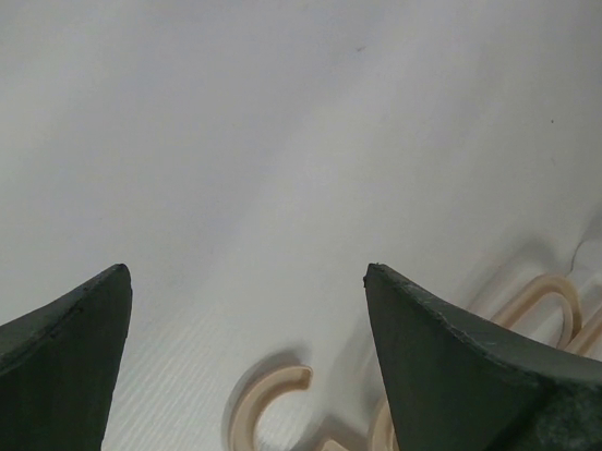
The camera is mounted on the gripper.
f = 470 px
Which is closer to the camera if you compare point (189,353) and point (481,361)?
Answer:
Point (481,361).
What's the depth to point (312,400)? Answer in centimeters. A rough figure will do. Write numbers in words.
Answer:
Thirty-one centimetres.
What depth would a depth sensor at the camera report for point (65,342)? Answer in centimeters. A rough figure will do. Write numbers in words.
Answer:
Nine centimetres.
